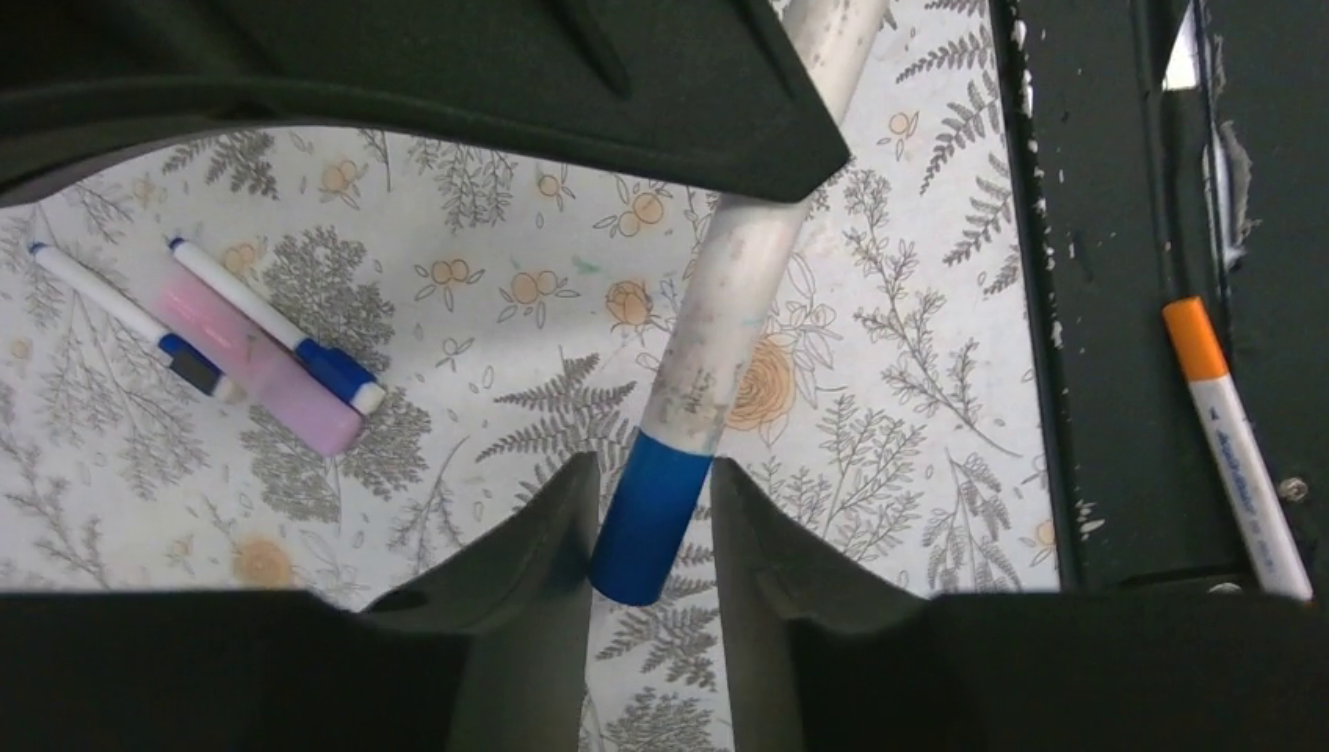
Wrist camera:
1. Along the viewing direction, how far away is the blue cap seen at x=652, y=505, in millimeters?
117
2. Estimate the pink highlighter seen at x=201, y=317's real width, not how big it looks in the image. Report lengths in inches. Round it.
1
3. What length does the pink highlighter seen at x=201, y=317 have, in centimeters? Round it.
10
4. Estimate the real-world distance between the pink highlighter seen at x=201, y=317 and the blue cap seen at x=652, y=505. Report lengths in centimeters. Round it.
26
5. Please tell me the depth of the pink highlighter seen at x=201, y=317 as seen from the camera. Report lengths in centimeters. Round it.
28
